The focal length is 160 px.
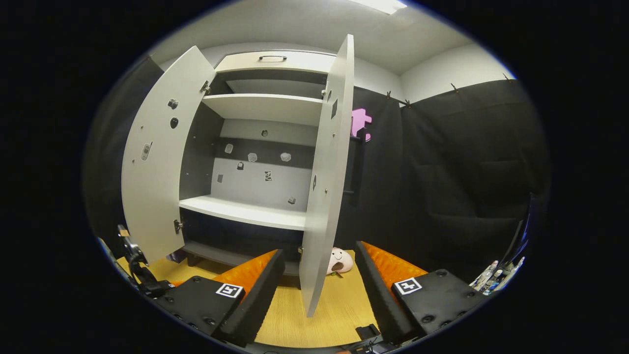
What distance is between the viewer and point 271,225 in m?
0.45

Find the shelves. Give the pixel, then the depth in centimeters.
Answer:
(245,212), 51.9 centimeters

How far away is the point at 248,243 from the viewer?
64.0 cm

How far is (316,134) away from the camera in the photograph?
777 millimetres

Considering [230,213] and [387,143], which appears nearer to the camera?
[230,213]

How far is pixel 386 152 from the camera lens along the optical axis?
1083mm

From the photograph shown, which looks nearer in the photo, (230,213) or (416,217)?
(230,213)

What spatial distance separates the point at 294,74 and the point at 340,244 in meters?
1.16

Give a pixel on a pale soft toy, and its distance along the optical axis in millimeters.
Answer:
(339, 260), 650 millimeters

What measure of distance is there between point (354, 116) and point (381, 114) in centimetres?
26.9

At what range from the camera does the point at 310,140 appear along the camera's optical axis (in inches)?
30.52

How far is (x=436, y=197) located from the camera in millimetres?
817

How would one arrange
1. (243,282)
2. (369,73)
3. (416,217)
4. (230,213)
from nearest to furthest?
(243,282), (230,213), (416,217), (369,73)

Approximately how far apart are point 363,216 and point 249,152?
861mm

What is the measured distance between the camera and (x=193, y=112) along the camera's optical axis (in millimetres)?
398

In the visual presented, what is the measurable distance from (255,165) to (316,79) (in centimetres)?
53.6

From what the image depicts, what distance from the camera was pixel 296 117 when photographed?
2.204ft

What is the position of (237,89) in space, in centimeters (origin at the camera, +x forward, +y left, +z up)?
(61.5, 40.4, 54.0)

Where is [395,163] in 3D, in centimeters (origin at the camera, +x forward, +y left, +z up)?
(108.7, -61.0, 15.1)
